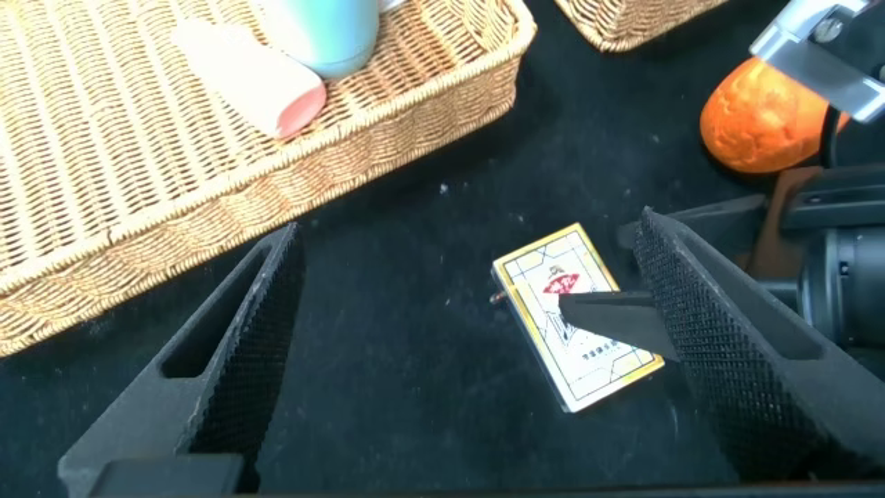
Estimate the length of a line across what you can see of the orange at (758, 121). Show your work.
Physical span ≈ 6.7 cm
Opposite edges: (713, 94), (811, 154)
Apparent span = √((811 − 713)² + (154 − 94)²) = 115 px
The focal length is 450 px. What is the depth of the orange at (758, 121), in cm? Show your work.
Distance from the camera = focal length × physical span / apparent span = 450 × 6.7 / 115 = 26.2 cm
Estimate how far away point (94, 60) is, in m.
0.343
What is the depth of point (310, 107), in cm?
30.5
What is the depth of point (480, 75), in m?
0.266
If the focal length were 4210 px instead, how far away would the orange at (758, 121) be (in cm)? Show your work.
Distance from the camera = focal length × physical span / apparent span = 4210 × 6.7 / 115 = 245.3 cm
